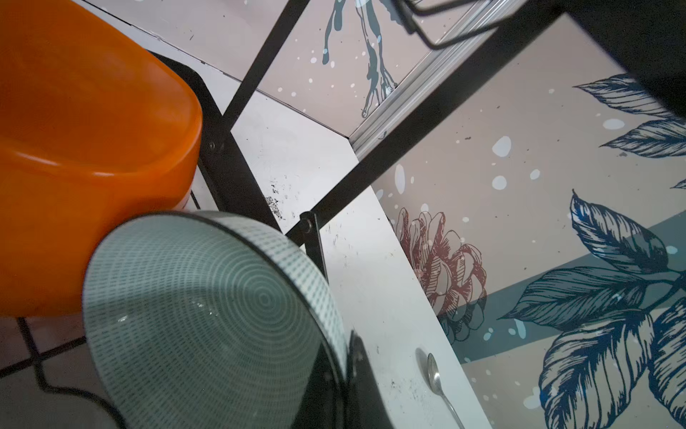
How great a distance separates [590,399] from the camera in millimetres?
349

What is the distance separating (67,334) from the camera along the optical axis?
0.115 m

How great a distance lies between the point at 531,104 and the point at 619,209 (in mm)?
196

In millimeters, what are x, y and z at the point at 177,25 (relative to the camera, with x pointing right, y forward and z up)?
(-215, 316, 227)

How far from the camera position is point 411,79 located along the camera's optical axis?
53.8 centimetres

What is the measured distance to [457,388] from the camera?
1.133ft

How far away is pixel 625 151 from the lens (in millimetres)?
340

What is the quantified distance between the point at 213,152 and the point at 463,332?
0.500 m

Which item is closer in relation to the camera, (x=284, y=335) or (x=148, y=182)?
(x=148, y=182)

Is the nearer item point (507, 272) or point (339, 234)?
point (339, 234)

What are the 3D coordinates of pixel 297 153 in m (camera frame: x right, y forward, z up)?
(-0.068, 0.376, 0.083)

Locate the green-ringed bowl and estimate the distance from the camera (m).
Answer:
(207, 315), 0.125 m

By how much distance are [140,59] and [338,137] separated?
441 millimetres

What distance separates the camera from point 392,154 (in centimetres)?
11.5

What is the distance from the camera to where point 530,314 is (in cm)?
39.8

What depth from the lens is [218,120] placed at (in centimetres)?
18.3

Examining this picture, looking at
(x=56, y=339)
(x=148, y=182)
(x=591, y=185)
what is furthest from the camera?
(x=591, y=185)

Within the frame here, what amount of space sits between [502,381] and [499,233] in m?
0.239
